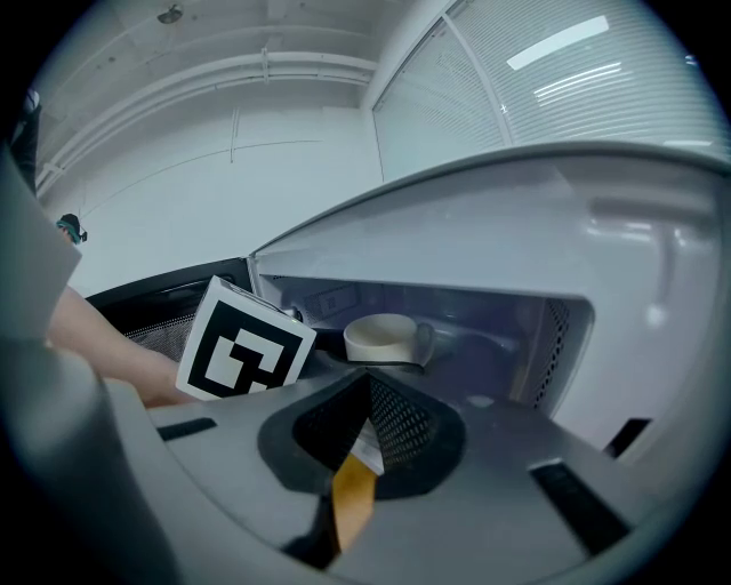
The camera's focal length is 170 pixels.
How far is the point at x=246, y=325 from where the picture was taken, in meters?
I'd estimate 0.080 meters.
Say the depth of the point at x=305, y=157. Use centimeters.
Approximately 146.5 centimeters.
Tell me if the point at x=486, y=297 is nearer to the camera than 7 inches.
no
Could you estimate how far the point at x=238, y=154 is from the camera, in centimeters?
122.0 centimeters from the camera.
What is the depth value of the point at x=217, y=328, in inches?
Looks like 2.9 inches.
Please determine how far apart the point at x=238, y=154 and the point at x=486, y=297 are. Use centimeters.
~222.9 centimeters
